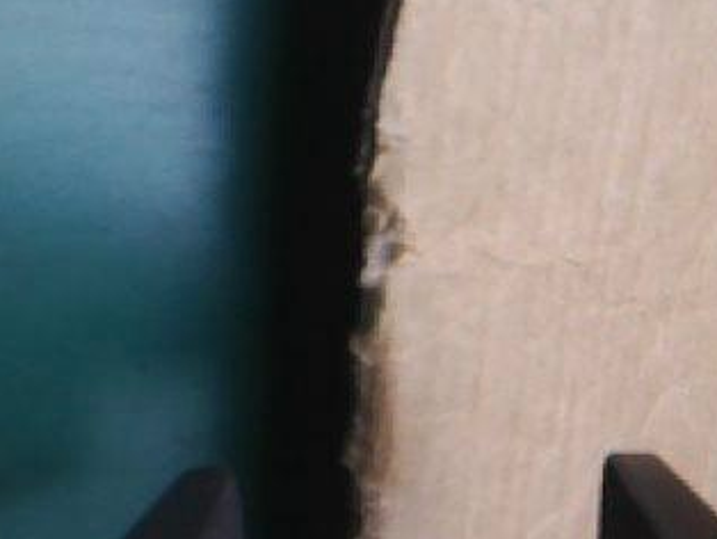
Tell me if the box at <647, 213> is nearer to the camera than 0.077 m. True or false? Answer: False
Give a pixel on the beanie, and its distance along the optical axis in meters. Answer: Beanie not found
